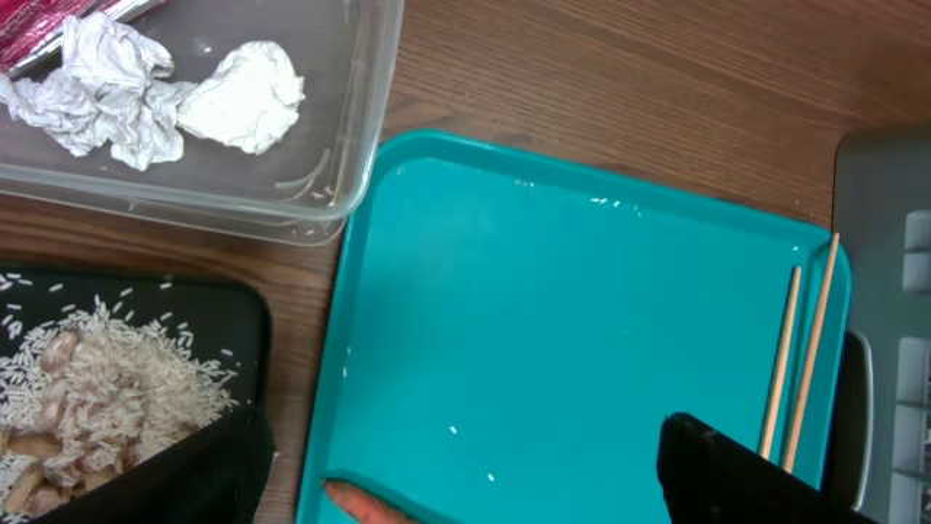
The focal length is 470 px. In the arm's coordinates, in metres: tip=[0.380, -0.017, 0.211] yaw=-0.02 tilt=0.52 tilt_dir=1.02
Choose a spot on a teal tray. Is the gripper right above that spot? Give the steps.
Teal tray: at (560, 297)
Spot straight below the gripper: (371, 311)
Gap right in the image ≈ 0.132 m
Gap up in the image ≈ 0.008 m
Image right, in the arm's axes = (cos(yaw), sin(yaw)) = (cos(-0.02), sin(-0.02)) = (1.000, -0.020)
Image up, in the arm's axes = (-sin(yaw), cos(yaw)) = (0.020, 1.000)
Move = gap right × image right + gap up × image up = 0.132 × (1.000, -0.020) + 0.008 × (0.020, 1.000) = (0.132, 0.005) m
Goal = tip + move = (0.380, -0.017) + (0.132, 0.005) = (0.512, -0.012) m
Distance to move = √(0.132² + 0.005²) = 0.132 m
Lined up (within 0.02 m)? 0.132 ≥ 0.02, so no
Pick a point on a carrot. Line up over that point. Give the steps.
Carrot: at (354, 501)
Spot straight below the gripper: (371, 311)
Gap right in the image ≈ -0.011 m
Gap up in the image ≈ -0.117 m
Image right, in the arm's axes = (cos(yaw), sin(yaw)) = (cos(-0.02), sin(-0.02)) = (1.000, -0.020)
Image up, in the arm's axes = (-sin(yaw), cos(yaw)) = (0.020, 1.000)
Move = gap right × image right + gap up × image up = -0.011 × (1.000, -0.020) + (-0.117) × (0.020, 1.000) = (-0.013, -0.117) m
Goal = tip + move = (0.380, -0.017) + (-0.013, -0.117) = (0.367, -0.134) m
Distance to move = √((-0.013)² + (-0.117)²) = 0.118 m
Lined up before the move (within 0.02 m)? 0.118 ≥ 0.02, so no
